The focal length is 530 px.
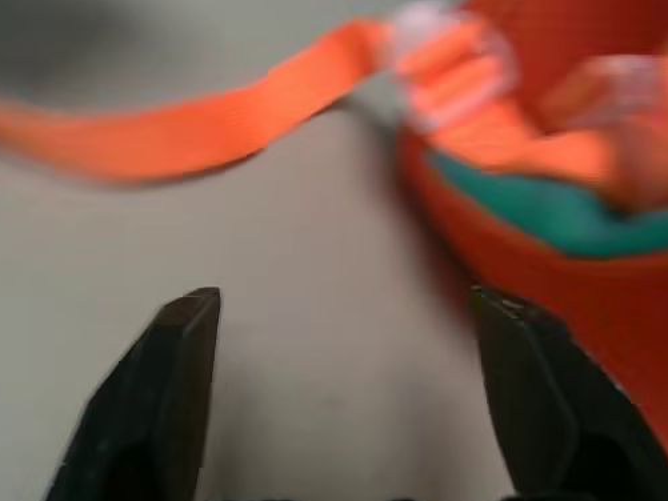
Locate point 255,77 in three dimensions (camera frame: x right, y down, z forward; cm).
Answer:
(-3.8, -8.4, 25.7)

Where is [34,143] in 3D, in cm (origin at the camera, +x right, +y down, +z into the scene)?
(-10.8, -3.9, 18.4)

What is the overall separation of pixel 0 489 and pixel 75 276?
67 millimetres

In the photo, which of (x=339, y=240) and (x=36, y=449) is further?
(x=339, y=240)

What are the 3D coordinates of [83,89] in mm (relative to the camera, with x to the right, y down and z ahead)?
(-102, -66, 211)

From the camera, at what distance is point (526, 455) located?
9.2 centimetres

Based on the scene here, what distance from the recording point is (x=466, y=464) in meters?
0.18

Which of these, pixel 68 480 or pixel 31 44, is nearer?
pixel 68 480

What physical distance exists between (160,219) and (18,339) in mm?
64

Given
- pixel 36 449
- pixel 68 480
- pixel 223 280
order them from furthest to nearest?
pixel 223 280 > pixel 36 449 > pixel 68 480

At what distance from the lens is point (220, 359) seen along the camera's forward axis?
171mm

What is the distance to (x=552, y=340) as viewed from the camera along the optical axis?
0.302 feet

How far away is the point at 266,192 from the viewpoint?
0.22m

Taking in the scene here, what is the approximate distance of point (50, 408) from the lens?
0.14 metres

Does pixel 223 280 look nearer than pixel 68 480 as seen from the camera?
No

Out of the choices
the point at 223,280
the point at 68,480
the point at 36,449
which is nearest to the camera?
the point at 68,480

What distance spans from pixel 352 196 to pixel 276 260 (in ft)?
0.18

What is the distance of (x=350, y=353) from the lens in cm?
19.1

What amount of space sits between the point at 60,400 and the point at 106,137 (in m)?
0.10

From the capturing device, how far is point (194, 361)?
3.68 inches

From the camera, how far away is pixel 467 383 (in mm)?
204

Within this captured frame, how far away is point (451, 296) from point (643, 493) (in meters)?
0.16

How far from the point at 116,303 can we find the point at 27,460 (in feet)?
0.17
